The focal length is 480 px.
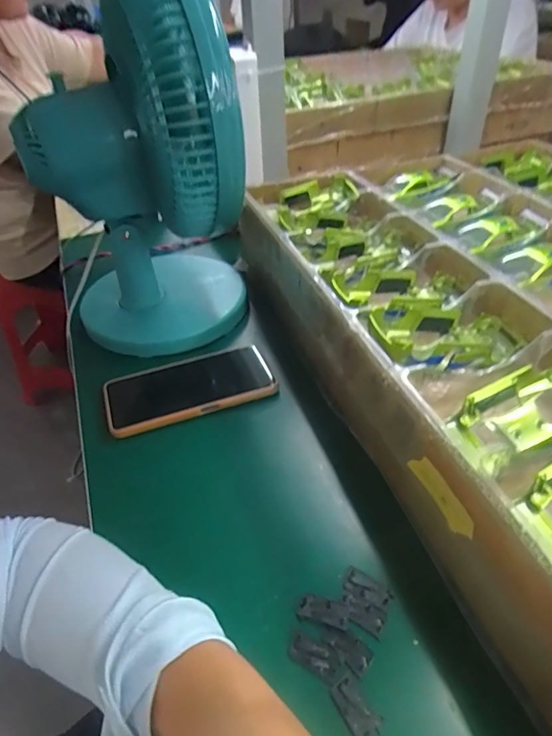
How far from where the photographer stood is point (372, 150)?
813 millimetres

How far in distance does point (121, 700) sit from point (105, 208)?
408 mm

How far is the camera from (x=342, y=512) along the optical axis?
0.372 metres

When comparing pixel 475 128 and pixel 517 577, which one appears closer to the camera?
pixel 517 577

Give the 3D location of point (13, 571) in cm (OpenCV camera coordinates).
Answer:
(-15.5, 12.1, 27.9)

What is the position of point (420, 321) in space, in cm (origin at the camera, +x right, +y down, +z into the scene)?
(12.2, -3.9, 41.2)

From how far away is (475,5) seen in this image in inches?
27.48

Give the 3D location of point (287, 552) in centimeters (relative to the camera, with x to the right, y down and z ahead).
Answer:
(0.9, 13.7, 35.2)

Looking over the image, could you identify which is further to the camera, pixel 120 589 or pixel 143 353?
pixel 143 353

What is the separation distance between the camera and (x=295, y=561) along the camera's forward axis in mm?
344

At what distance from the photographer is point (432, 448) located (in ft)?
0.978

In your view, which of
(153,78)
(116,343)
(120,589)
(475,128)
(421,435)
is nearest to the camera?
(120,589)

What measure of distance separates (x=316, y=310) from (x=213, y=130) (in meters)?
0.171

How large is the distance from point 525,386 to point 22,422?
1.585m

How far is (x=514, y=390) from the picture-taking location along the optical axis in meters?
0.349

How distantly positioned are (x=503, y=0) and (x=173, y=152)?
1.929 ft

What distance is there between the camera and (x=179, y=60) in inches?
15.10

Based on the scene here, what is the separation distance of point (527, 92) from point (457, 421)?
77.5 centimetres

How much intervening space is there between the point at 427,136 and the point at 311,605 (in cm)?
78.1

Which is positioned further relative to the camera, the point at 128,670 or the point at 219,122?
the point at 219,122

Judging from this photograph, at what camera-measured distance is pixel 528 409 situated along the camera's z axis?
350mm

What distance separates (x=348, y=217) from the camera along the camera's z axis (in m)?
0.600

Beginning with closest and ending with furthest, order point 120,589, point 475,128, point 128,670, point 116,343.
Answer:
point 128,670 < point 120,589 < point 116,343 < point 475,128
